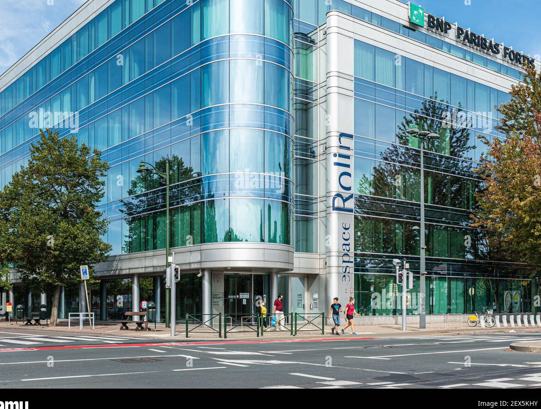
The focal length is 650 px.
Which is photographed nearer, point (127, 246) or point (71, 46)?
point (127, 246)

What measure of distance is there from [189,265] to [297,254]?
6936 millimetres

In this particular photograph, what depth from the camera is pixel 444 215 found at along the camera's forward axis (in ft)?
150

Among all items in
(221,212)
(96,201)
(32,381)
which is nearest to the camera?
(32,381)

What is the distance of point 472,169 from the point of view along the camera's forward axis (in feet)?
156

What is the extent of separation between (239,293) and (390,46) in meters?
19.6

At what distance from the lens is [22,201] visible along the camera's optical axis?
37946 mm

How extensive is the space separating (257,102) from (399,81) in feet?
44.0

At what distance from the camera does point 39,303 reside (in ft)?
187

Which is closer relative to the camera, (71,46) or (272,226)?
(272,226)

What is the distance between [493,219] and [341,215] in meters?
13.2

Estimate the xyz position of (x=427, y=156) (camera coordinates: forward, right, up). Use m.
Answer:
(44.49, 10.72, 3.28)

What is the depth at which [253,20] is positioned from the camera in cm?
3456

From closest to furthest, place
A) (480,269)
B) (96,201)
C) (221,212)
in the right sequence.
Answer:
(221,212) → (96,201) → (480,269)

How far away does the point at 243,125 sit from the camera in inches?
1325

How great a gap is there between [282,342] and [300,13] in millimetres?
24642

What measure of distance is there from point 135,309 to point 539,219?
84.4ft

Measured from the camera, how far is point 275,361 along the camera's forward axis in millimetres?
15867

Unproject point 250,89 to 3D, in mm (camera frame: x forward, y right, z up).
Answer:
(34126, -1077, 6079)

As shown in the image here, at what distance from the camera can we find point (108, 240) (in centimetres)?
4442

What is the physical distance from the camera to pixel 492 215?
41.9 meters

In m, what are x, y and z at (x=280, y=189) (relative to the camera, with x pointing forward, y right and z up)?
(34.39, 0.54, 0.78)

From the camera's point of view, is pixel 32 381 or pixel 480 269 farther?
pixel 480 269
